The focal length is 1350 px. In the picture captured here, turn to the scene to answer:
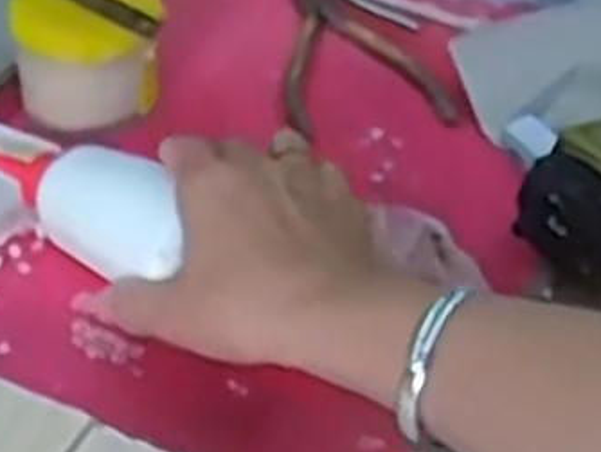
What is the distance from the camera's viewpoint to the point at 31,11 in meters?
0.707

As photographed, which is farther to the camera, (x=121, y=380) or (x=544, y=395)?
(x=121, y=380)

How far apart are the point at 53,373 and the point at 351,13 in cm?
32.0

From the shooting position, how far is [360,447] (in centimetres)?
56.1

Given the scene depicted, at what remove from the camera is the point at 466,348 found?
459mm

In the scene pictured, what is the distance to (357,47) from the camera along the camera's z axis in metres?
0.801

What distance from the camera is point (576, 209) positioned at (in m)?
0.614

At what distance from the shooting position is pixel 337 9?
32.12 inches

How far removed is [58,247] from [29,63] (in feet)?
0.429

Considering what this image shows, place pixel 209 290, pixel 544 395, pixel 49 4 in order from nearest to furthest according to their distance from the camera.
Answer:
pixel 544 395 < pixel 209 290 < pixel 49 4

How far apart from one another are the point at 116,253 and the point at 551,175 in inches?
7.89

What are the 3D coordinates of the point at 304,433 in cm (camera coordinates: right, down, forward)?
(0.2, 8.7, 56.8)

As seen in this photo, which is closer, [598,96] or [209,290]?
[209,290]

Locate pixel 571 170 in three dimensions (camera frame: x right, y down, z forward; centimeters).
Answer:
(12.0, -2.5, 61.6)

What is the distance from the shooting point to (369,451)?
22.03 inches

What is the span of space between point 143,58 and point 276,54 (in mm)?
128

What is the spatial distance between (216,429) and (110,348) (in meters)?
0.067

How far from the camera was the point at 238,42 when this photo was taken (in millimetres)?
837

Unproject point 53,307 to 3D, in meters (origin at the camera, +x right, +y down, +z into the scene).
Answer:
(-0.116, 0.038, 0.628)

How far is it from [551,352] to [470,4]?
0.445 m

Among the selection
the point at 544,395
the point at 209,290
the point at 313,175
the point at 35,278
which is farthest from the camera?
the point at 35,278

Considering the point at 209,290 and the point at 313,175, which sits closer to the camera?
the point at 209,290

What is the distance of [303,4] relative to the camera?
0.825m
